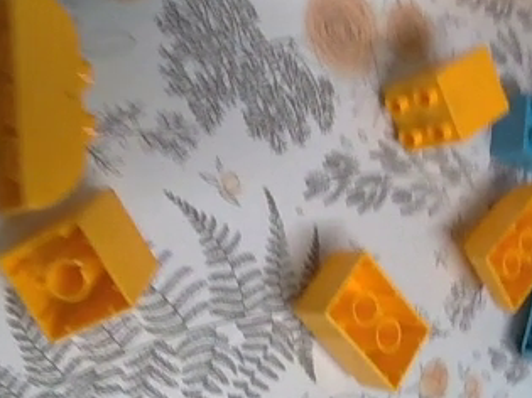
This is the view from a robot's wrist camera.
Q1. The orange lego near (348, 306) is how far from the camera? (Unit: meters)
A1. 0.248 m

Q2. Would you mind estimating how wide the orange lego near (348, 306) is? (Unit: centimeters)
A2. 3.6 cm

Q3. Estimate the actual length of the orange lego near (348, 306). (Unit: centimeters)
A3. 5.2 cm

